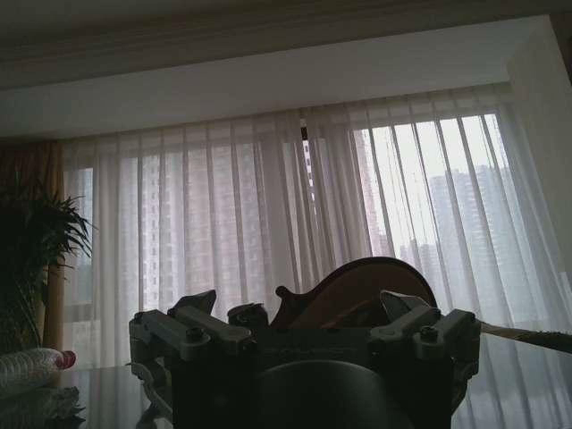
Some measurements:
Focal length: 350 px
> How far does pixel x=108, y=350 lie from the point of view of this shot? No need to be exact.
about 2.5 m
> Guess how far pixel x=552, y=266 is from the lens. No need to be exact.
about 2.4 m
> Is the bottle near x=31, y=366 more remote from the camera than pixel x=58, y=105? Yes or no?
no
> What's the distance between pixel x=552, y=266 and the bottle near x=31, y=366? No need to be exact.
about 2.9 m
